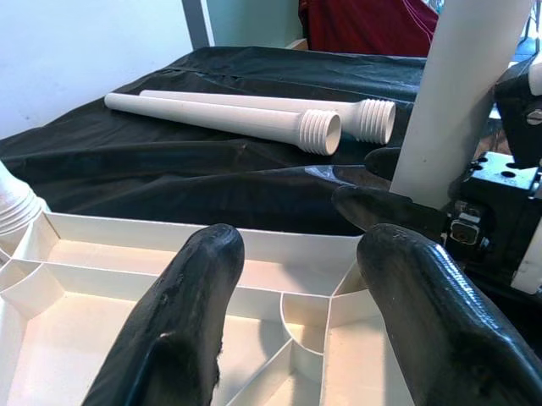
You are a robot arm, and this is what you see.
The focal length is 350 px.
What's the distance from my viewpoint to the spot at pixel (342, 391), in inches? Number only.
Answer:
7.0
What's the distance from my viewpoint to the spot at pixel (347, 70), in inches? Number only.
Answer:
26.5
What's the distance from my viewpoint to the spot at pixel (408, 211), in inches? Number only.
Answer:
7.5
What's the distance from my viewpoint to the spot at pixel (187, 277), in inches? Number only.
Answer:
2.7
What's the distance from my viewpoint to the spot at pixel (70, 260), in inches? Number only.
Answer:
10.8
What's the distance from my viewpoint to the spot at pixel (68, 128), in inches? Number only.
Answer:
20.4
